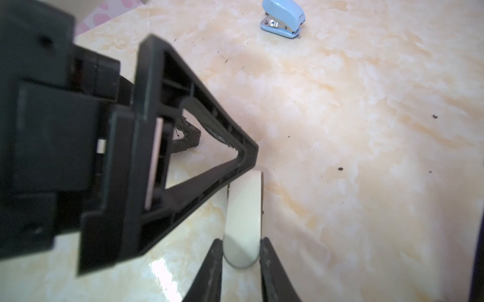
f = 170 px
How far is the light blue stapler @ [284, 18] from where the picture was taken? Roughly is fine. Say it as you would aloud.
twenty-two centimetres
